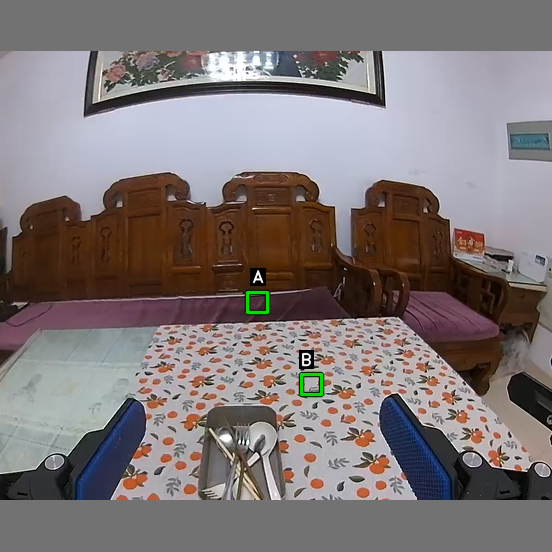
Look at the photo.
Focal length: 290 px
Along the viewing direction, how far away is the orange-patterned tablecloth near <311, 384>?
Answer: 63 cm
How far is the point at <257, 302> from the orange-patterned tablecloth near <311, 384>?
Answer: 80 cm
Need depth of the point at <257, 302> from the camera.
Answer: 141 cm
